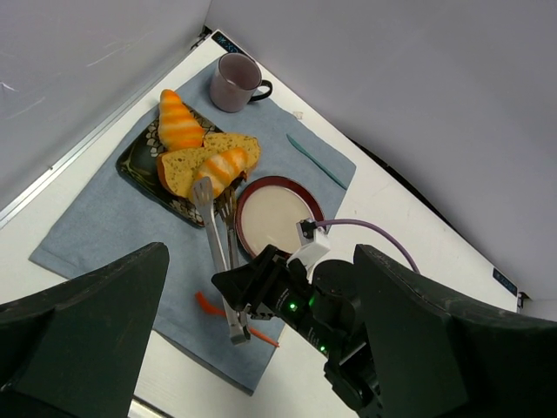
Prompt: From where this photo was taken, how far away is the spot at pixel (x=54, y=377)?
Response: 3.0 inches

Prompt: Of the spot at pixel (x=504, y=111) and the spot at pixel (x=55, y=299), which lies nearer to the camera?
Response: the spot at pixel (x=55, y=299)

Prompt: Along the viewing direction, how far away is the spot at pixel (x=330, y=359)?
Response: 14.8 inches

